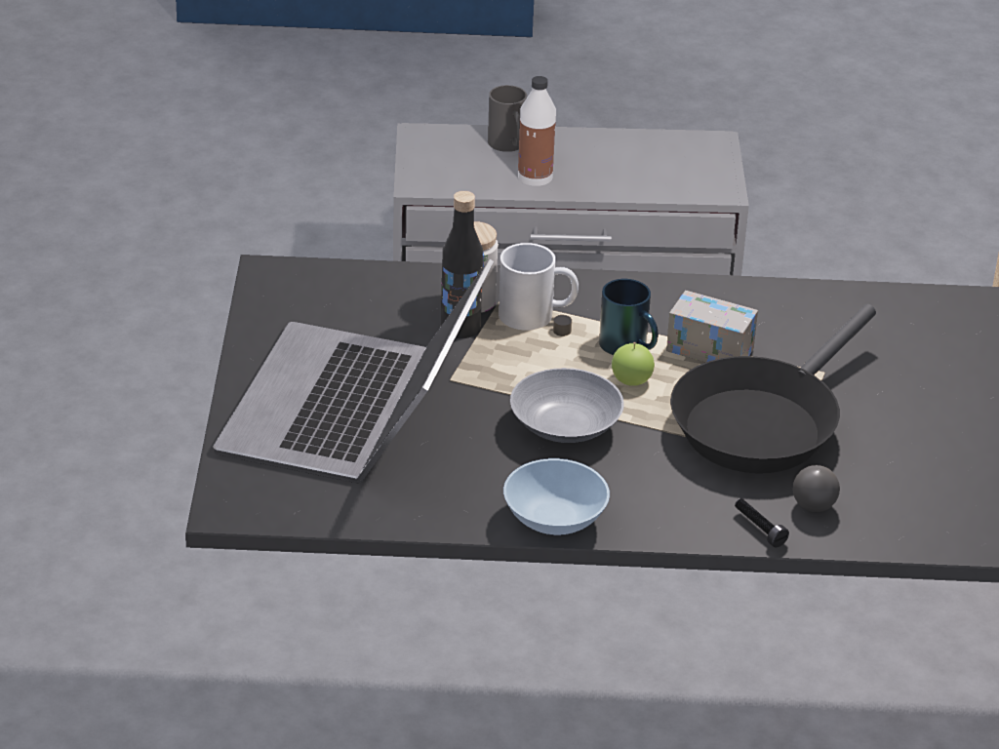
Work out which of the bottle located at (x=461, y=264) and point (x=966, y=643) is closer to the camera. Use a full sentence.
Between the bottle located at (x=461, y=264) and point (x=966, y=643), the lens is nearest to the bottle located at (x=461, y=264).

Nearer to camera: point (x=406, y=255), or the ball located at (x=816, y=489)? Use a full sentence.
Comparing how far point (x=406, y=255) and the ball located at (x=816, y=489) are from the camera, the nearer is the ball located at (x=816, y=489).

is the camera less than 7.9 feet away from the bolt located at (x=765, y=525)
no

Can you tell how far point (x=315, y=59) is from the camera? A rough figure will do. Use a full sentence.
Point (x=315, y=59) appears at a camera distance of 20 feet.

Let me know the depth of the laptop located at (x=336, y=397). A rough figure will do. Use a full sentence.
From the viewpoint of this photo, the laptop located at (x=336, y=397) is 12 feet away.

How distant is the bottle located at (x=461, y=264) from point (x=315, y=59)? A rough figure will do. Use a full sentence.
Between point (x=315, y=59) and the bottle located at (x=461, y=264), the distance is 8 feet.

Between the bolt located at (x=765, y=525) and the laptop located at (x=336, y=397), what's the distance? A rough figure will do. Use a full sentence.
Measured point to point, the bolt located at (x=765, y=525) and the laptop located at (x=336, y=397) are 2 feet apart.

